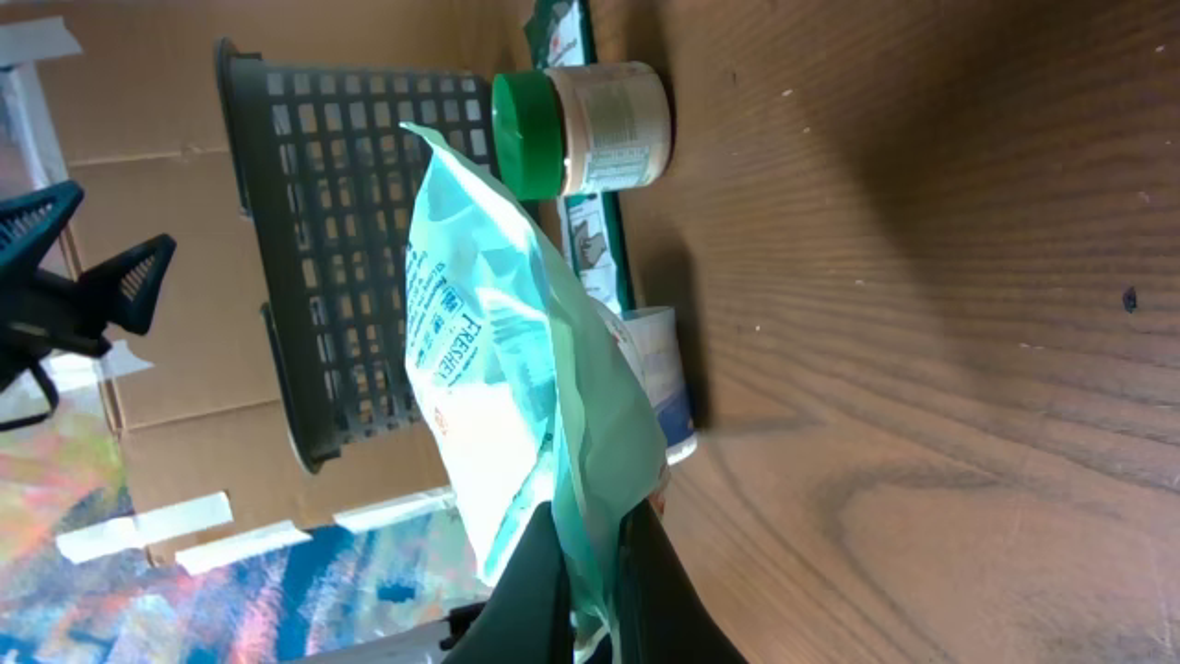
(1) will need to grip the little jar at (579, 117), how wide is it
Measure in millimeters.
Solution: The real width of the little jar at (579, 117) is roughly 62 millimeters.
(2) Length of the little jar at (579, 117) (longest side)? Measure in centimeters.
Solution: Tip to tip, the little jar at (579, 117) measures about 9.2 centimeters.
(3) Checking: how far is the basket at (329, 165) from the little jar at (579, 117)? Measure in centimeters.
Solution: The estimated distance from the little jar at (579, 117) to the basket at (329, 165) is 36.6 centimeters.
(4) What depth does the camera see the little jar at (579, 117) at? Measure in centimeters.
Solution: The distance between the lens and the little jar at (579, 117) is 29.1 centimeters.
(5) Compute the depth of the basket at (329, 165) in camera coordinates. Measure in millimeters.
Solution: From the lens, the basket at (329, 165) is about 563 millimeters away.
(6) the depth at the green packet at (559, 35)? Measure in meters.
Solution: The estimated depth of the green packet at (559, 35) from the camera is 0.427 meters.
